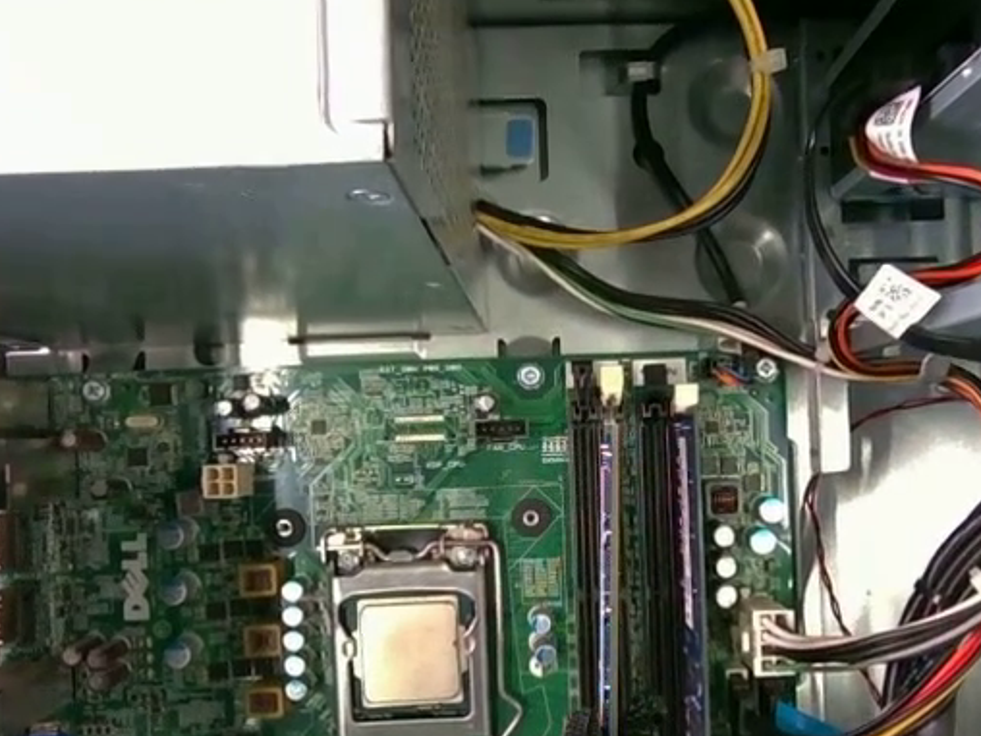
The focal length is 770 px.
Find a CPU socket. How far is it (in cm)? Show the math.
Position in the image: (414, 588)
Opposite edges: (334, 644), (494, 640)
Span in the image = √((494 − 334)² + (644 − 640)²) = 160 px
Physical span ≈ 4.8 cm
Depth = focal length × physical span / span in the image = 770 × 4.8 / 160 = 23.1 cm
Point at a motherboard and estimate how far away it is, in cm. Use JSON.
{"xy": [323, 595], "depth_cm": 23.2}
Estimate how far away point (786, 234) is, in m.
0.249
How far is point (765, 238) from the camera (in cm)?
24.9
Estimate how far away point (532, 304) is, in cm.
24.7
